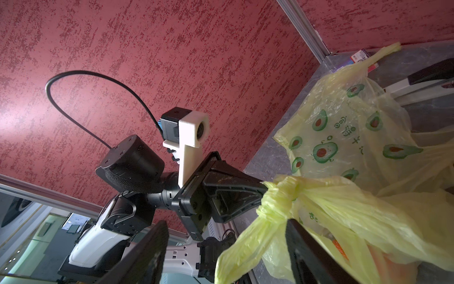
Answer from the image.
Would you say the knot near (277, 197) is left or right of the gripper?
right
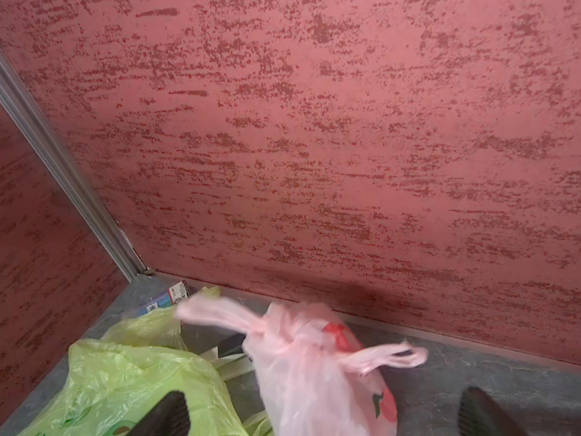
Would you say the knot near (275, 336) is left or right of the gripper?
left
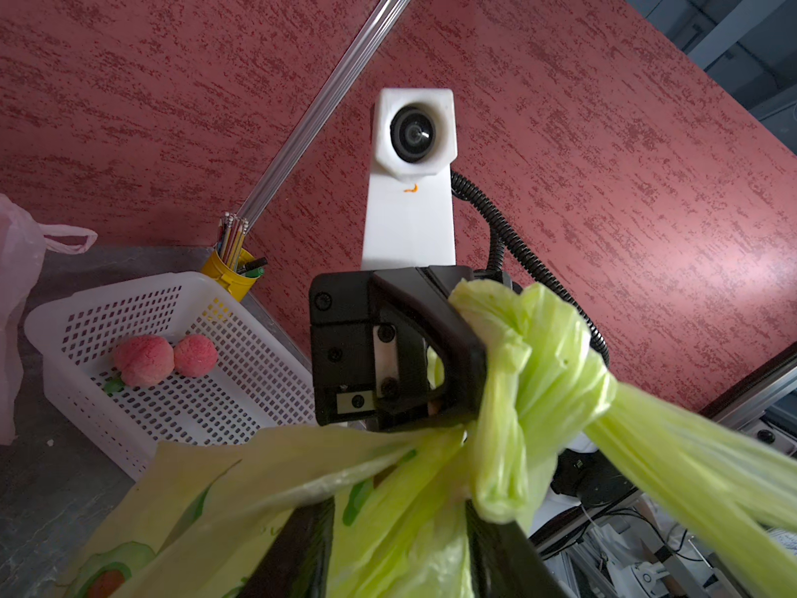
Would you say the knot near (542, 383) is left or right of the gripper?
right
